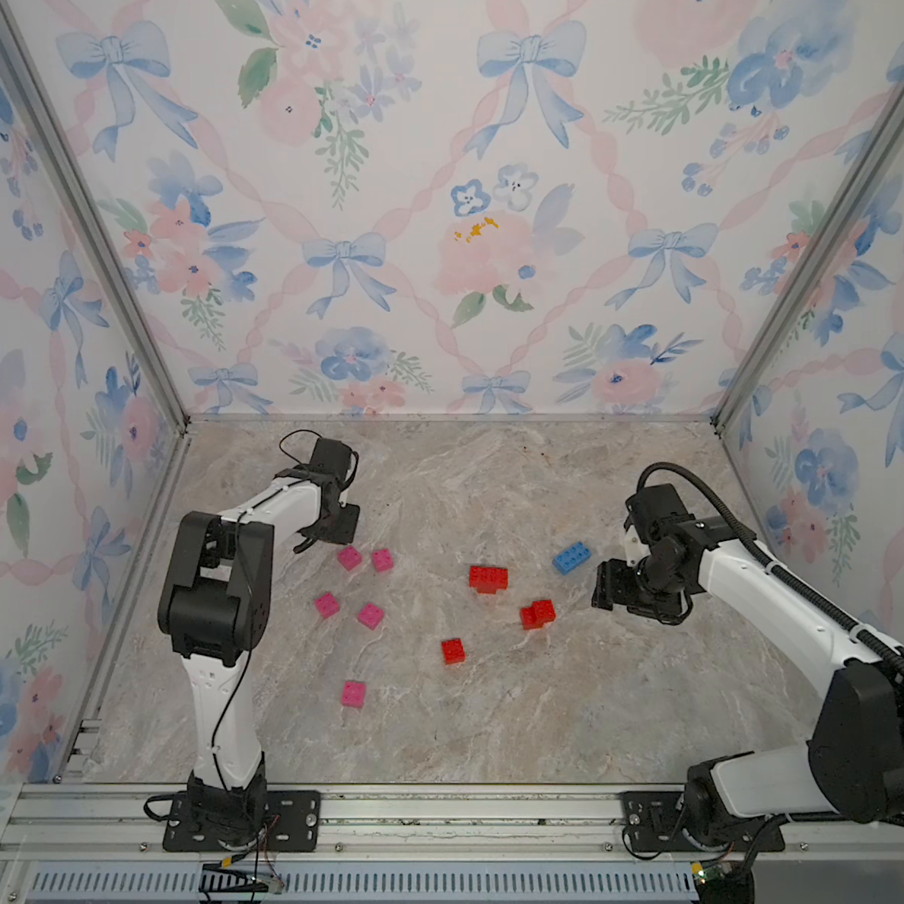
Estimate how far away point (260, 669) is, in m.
0.893
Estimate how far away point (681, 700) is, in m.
0.863
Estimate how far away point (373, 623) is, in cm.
92.3
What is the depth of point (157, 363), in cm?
112.7
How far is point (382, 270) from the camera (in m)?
1.003
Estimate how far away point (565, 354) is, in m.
1.147
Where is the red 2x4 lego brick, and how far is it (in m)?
(483, 579), 0.951 m
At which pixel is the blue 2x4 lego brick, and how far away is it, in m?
(571, 558), 0.993 m
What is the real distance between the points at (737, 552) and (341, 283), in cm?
76.9
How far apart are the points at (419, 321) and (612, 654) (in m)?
0.680
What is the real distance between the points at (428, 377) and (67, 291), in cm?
65.1
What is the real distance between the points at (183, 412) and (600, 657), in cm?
97.5
